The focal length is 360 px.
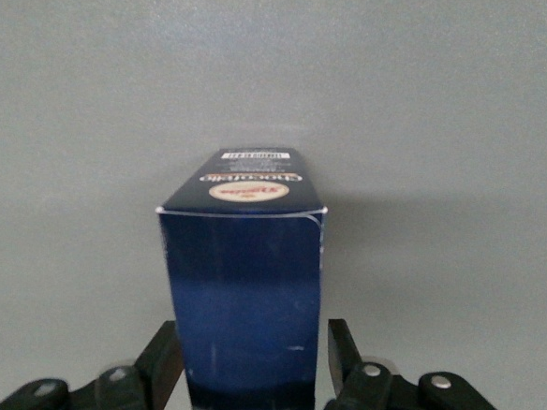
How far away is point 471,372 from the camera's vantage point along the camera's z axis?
0.805 ft

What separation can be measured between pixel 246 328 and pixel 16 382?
23.4 centimetres

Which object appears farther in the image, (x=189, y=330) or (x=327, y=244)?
(x=327, y=244)

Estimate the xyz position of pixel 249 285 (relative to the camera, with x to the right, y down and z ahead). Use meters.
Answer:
(-0.007, 0.023, 0.102)

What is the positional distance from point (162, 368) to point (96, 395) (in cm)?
3.0

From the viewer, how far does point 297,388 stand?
0.376ft

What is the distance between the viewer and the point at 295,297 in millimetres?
103

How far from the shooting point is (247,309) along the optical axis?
10.5 cm

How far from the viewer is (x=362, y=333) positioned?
9.25 inches

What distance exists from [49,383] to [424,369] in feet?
0.75

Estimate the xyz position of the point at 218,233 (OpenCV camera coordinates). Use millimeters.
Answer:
(-15, 8, 97)

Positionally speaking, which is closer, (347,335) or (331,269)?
(347,335)

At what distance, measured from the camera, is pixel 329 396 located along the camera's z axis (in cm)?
25.3

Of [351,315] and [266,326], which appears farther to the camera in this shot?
[351,315]

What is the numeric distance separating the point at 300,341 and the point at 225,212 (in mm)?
46

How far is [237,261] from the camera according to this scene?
0.10 m

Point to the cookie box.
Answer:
[244,283]

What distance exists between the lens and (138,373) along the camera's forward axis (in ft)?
0.38
